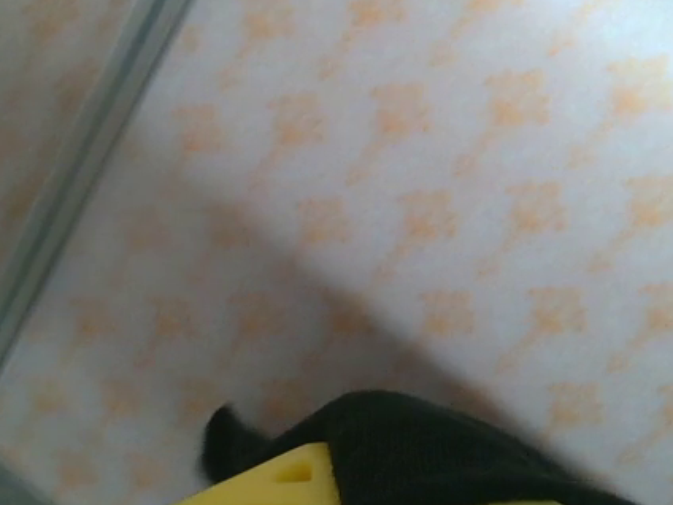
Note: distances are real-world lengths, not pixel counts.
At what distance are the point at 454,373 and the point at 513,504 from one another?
1.744 feet

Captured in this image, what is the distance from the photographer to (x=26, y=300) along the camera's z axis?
2.141 feet

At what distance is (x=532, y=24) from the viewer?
478 millimetres

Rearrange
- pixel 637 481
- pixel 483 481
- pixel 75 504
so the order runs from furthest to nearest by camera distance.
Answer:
pixel 75 504
pixel 637 481
pixel 483 481

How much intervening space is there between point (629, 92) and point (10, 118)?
47.6 cm

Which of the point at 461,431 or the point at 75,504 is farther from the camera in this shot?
the point at 75,504

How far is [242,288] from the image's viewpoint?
61.0 cm

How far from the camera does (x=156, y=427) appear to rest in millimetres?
686

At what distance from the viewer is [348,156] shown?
21.49 inches

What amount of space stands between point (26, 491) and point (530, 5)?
0.72 metres

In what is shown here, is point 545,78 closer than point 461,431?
No

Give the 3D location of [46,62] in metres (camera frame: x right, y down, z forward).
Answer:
(-0.218, -0.143, 0.464)

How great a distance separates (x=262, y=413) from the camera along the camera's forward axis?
0.65 m

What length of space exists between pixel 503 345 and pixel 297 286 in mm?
198

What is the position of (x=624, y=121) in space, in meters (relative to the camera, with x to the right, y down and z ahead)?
(0.227, -0.103, 0.484)

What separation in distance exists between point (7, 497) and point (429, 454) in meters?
0.76

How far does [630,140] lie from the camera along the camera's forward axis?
488 mm

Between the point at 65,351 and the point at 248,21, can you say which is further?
the point at 65,351

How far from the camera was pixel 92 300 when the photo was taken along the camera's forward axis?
2.150 ft

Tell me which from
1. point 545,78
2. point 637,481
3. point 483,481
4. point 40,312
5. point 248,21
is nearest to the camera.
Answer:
point 483,481

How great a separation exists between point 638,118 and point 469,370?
0.26m

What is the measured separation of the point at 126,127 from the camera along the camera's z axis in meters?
0.58

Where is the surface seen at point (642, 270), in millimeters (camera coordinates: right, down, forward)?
(255, 15, 517)
